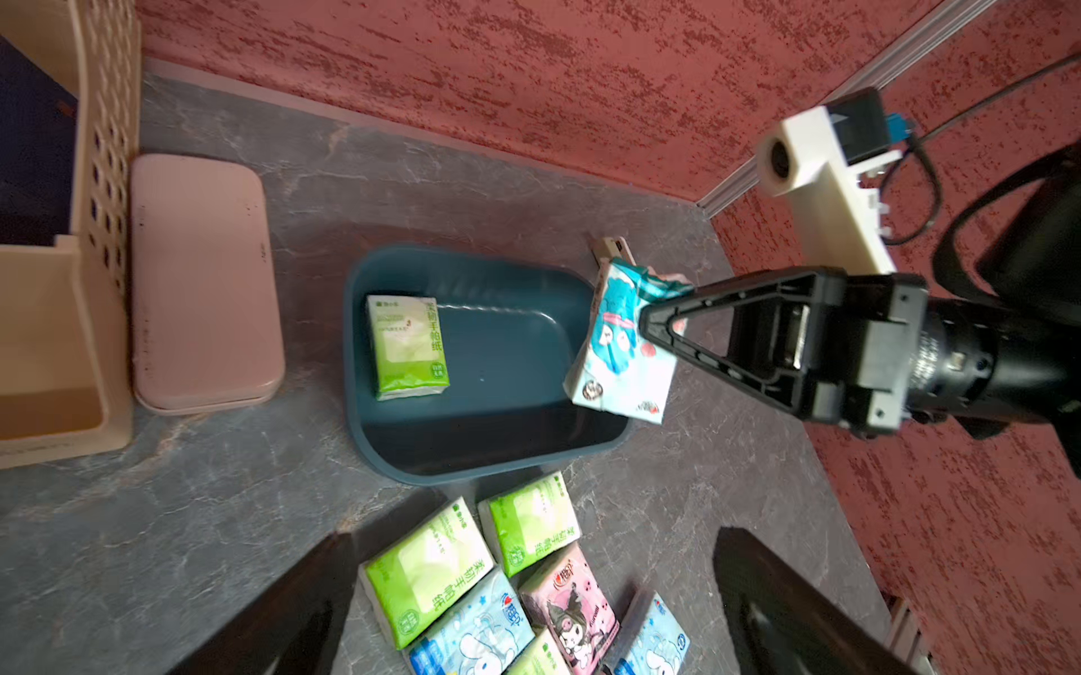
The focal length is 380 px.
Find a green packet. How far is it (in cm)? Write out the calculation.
Pixel: (418, 577)
Edges: (403, 537), (451, 605)
Apparent span = sqrt((451 - 403)^2 + (605 - 537)^2) = 83 px
Physical span ≈ 5.1 cm
Distance = focal length * physical span / apparent span = 380 * 5.1 / 83 = 23.3 cm
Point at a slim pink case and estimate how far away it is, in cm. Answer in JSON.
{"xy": [208, 355], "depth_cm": 22.5}
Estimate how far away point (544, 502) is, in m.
0.306
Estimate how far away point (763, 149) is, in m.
0.206
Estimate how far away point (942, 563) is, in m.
0.581
